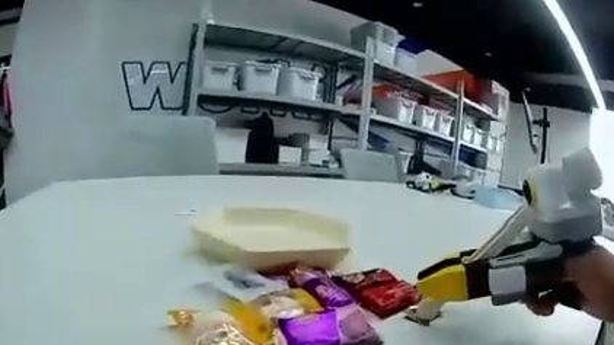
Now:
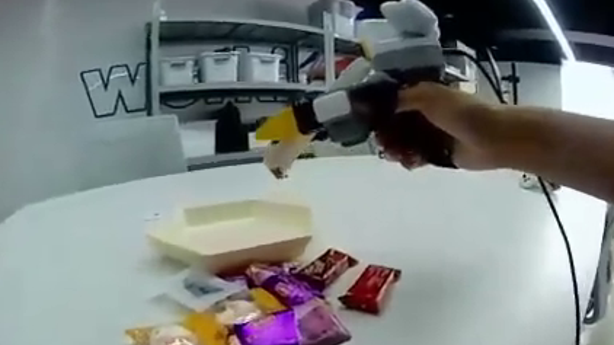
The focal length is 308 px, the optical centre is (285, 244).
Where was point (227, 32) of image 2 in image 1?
[272, 44]
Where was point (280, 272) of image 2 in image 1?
[322, 276]
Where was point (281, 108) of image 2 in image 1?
[314, 126]
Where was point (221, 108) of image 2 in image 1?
[256, 118]
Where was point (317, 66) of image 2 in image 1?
[355, 89]
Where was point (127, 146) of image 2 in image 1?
[163, 141]
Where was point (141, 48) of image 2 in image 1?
[185, 48]
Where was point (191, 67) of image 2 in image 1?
[232, 74]
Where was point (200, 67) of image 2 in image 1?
[240, 75]
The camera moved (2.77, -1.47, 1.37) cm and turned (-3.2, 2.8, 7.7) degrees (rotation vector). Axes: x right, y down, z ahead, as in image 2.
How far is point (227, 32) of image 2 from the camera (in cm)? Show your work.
Same point in image 1: (272, 44)
Lens distortion: too large to triangulate
Depth by eye ≈ 218.7 cm
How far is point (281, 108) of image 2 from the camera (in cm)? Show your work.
Same point in image 1: (314, 126)
Lens distortion: too large to triangulate
Depth by eye ≈ 289.2 cm
